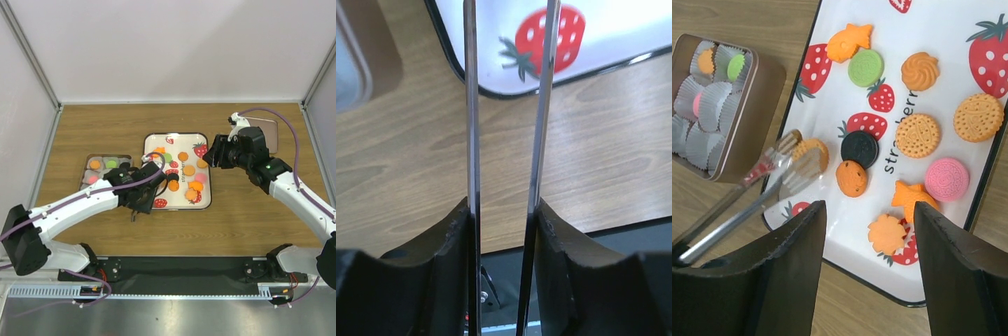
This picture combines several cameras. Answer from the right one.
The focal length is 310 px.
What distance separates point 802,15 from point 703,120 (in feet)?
0.696

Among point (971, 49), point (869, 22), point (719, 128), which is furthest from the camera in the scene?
point (719, 128)

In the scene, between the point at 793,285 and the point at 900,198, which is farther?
the point at 900,198

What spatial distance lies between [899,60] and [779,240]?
0.998 ft

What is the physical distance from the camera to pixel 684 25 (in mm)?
592

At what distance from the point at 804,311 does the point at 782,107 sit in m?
0.370

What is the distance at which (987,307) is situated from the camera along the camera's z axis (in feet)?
0.176

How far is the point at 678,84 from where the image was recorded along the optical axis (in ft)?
1.712

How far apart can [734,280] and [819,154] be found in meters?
0.316

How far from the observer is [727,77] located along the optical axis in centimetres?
48.0

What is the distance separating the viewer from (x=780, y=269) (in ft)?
0.263

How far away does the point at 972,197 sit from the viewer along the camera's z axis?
0.939 feet

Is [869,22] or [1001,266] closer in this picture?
[1001,266]

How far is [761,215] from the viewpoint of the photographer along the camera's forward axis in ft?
1.381

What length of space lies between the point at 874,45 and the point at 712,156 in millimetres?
279

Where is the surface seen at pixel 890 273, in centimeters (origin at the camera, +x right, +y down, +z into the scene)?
(5.4, 11.4, 32.8)

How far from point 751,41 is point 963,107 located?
348mm

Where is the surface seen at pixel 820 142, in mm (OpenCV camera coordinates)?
(-23, -31, 381)

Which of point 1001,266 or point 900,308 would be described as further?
point 900,308

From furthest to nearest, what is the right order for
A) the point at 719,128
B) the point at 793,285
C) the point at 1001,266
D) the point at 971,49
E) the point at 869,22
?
the point at 719,128, the point at 869,22, the point at 971,49, the point at 793,285, the point at 1001,266

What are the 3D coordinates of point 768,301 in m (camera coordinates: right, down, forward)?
(-0.016, 0.030, 0.071)

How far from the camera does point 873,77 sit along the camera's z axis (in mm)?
358

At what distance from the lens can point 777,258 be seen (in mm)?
80
